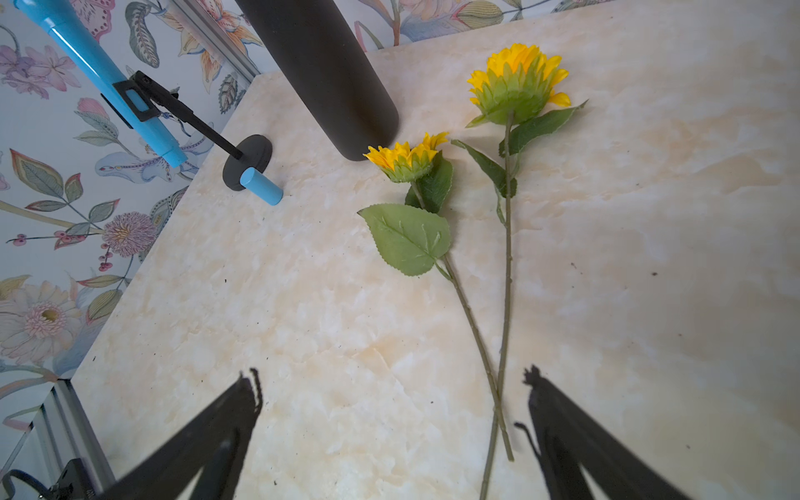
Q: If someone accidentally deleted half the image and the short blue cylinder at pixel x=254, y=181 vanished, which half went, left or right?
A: Left
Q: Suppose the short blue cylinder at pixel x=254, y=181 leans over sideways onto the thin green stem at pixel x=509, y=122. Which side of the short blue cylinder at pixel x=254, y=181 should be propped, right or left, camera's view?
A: Right
